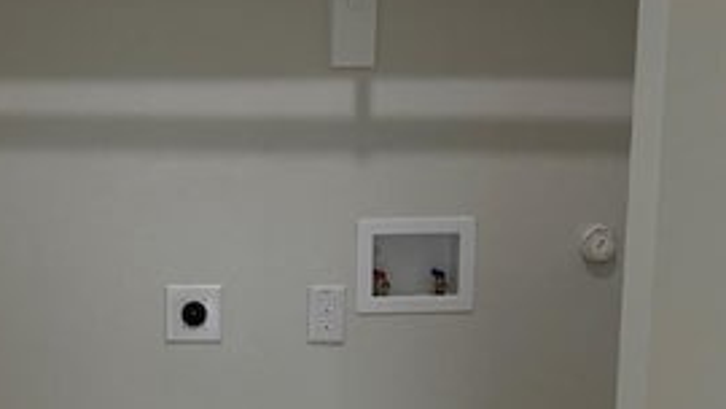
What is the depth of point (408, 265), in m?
3.268
